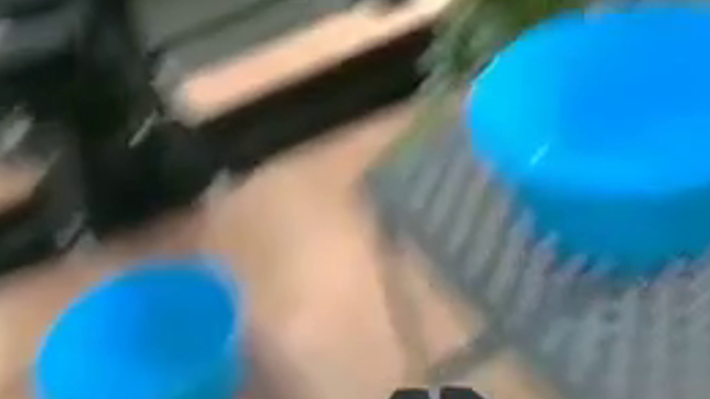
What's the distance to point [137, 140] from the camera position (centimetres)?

63.5 cm

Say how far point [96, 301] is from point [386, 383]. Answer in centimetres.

18.1 cm

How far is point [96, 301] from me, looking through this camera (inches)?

20.6 in

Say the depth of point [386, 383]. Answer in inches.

18.9 in

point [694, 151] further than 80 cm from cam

no

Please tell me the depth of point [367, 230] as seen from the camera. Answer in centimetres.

59.3 cm

